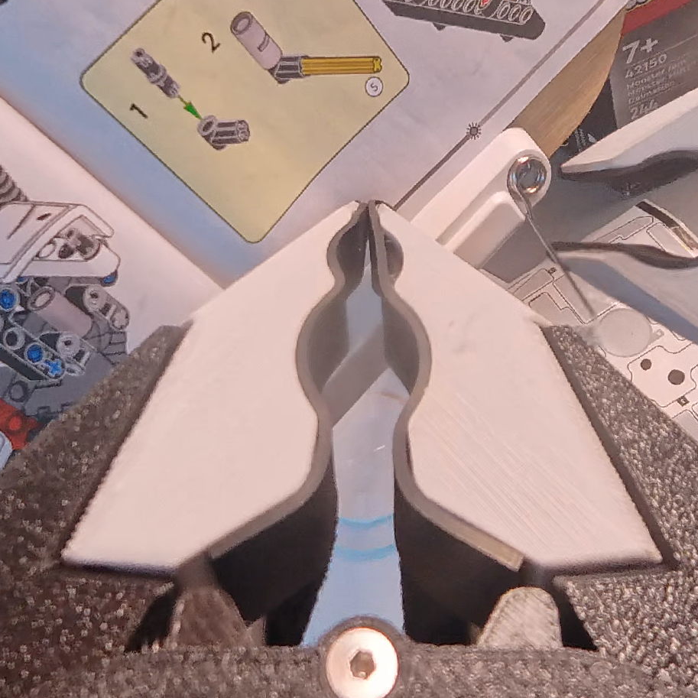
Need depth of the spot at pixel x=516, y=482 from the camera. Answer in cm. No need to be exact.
roughly 7 centimeters
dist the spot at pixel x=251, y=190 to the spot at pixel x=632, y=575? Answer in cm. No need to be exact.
roughly 10 centimeters
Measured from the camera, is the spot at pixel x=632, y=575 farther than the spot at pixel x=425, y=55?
no
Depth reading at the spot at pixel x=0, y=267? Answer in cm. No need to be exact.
roughly 12 centimeters
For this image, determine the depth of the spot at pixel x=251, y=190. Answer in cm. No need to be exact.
roughly 13 centimeters
